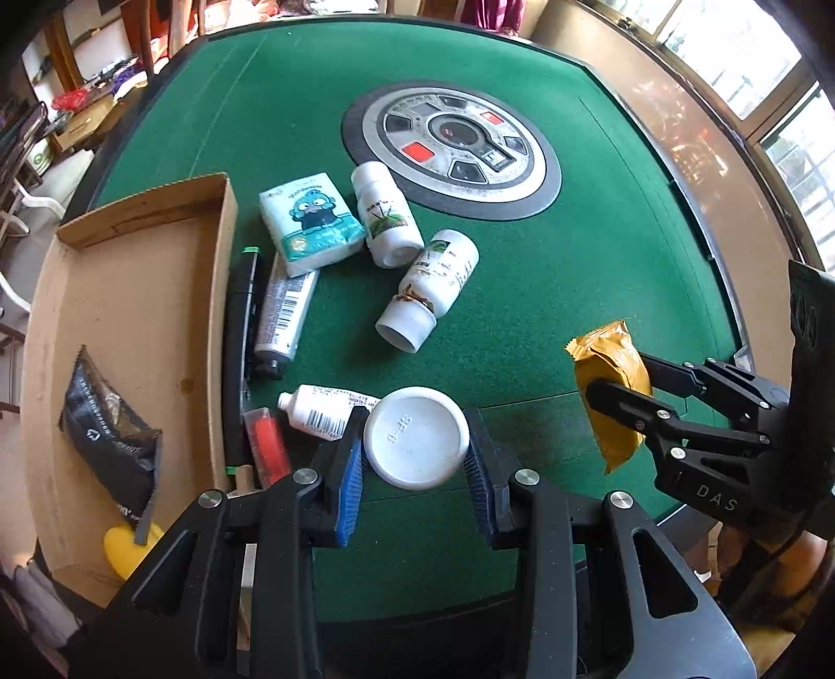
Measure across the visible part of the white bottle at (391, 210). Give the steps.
Actual size ~ 3.1 cm
Edges: (362, 223), (408, 204)
Size in the image = sqrt((408 - 362)**2 + (223 - 204)**2) = 50 px
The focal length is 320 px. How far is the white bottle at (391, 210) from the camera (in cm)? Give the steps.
Distance = focal length * actual size / size in the image = 320 * 3.1 / 50 = 19.8 cm
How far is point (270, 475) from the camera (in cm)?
14.5
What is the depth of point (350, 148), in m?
0.235
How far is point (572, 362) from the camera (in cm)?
20.9
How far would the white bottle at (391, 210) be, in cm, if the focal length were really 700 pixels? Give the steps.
Distance = focal length * actual size / size in the image = 700 * 3.1 / 50 = 43.4 cm
